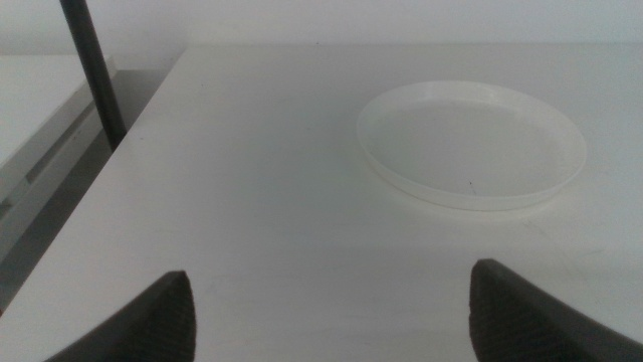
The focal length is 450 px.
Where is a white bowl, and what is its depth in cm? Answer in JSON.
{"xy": [472, 143], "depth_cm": 39.8}
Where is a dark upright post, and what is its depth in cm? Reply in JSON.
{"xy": [92, 69], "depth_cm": 38.8}
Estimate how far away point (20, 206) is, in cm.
38.7
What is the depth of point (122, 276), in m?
0.29
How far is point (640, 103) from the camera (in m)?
0.46
